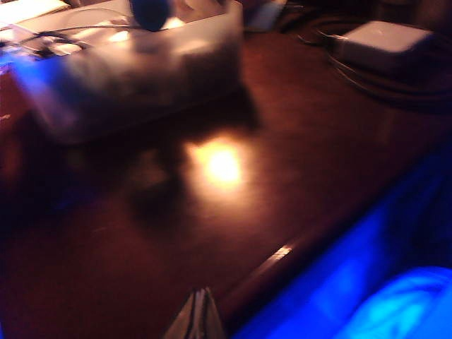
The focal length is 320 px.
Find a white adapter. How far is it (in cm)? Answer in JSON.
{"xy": [382, 46], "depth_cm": 36.4}
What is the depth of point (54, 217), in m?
0.247
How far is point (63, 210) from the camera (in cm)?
25.2
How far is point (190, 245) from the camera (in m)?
0.217
